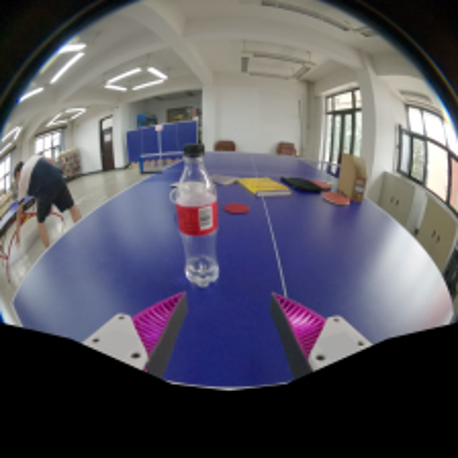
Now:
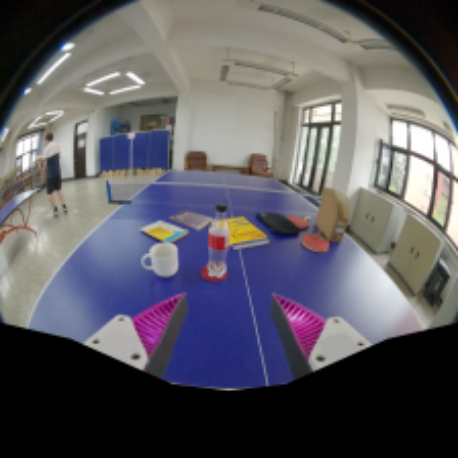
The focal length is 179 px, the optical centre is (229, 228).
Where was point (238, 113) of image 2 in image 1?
[263, 103]
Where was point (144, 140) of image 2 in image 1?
[171, 131]
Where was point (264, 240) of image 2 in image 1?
[287, 191]
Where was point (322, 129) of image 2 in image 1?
[345, 117]
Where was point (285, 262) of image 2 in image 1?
[306, 206]
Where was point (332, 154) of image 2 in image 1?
[356, 140]
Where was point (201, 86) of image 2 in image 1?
[224, 78]
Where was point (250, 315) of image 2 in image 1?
[269, 235]
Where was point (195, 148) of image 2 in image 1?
[223, 137]
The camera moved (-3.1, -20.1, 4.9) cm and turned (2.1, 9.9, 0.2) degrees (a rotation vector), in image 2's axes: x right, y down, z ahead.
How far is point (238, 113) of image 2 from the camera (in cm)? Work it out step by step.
Same point in image 1: (263, 103)
Lens distortion: too large to triangulate
Estimated depth ≈ 536.7 cm
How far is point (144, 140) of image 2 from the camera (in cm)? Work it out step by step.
Same point in image 1: (171, 131)
Lens distortion: too large to triangulate
Estimated depth ≈ 519.7 cm
